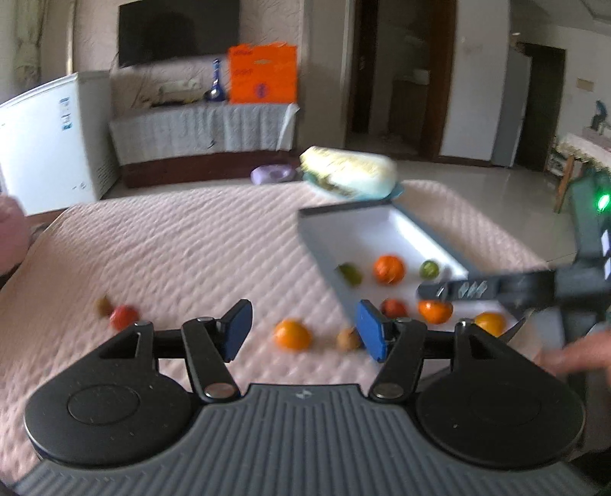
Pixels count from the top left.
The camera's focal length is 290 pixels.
Q1. After turning the printed photo 180 degrees, which side of the red fruit at <124, 316> is the orange at <291, 334> on, left or right?
A1. left

Q2. To move the red fruit at <124, 316> away from the middle of the image, do I slide it left or right?
A2. left

